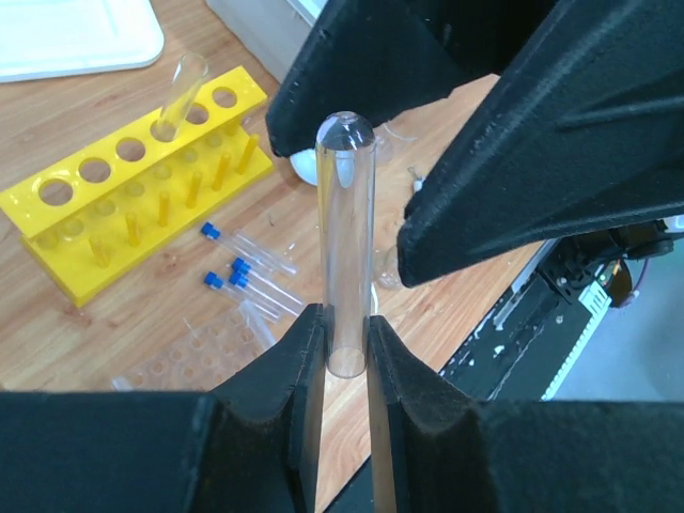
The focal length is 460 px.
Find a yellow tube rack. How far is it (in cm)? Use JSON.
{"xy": [140, 191], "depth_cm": 39.6}
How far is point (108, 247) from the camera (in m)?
0.410
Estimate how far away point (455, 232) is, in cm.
7.8
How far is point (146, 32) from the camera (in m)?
0.488
